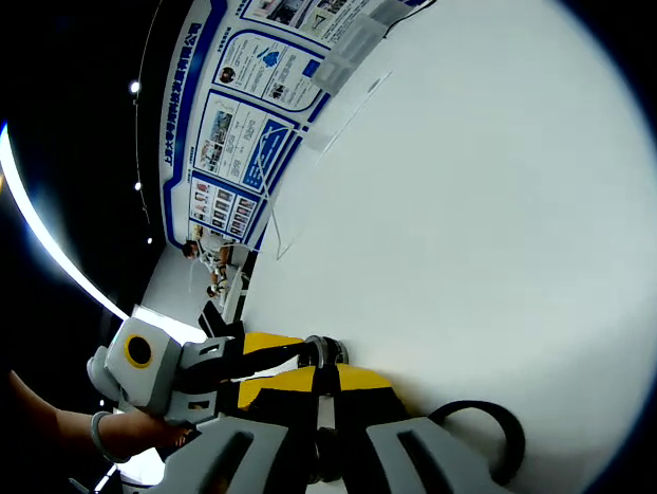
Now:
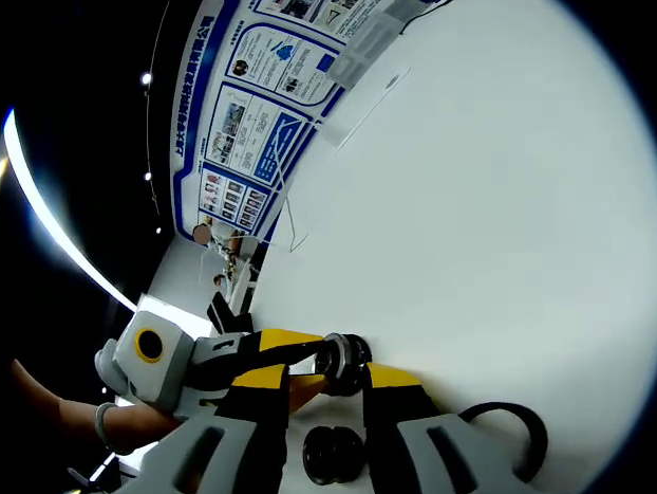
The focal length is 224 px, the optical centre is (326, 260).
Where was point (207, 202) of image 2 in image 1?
[197, 211]
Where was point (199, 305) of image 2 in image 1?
[191, 314]
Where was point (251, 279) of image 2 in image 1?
[243, 288]
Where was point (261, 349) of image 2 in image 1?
[245, 352]
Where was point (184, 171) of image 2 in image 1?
[173, 181]
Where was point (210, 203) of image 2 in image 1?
[200, 212]
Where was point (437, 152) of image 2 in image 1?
[412, 154]
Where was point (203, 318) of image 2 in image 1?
[195, 328]
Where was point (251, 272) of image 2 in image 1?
[243, 280]
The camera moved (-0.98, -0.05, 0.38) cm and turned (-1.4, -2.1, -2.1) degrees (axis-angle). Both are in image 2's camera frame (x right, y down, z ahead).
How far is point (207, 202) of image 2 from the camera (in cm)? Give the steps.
In image 1: (197, 211)
Lens distortion: too large to triangulate
Depth by eye ≈ 311.7 cm
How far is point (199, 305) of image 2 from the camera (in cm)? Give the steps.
In image 1: (191, 314)
Lens distortion: too large to triangulate
Depth by eye ≈ 386.1 cm
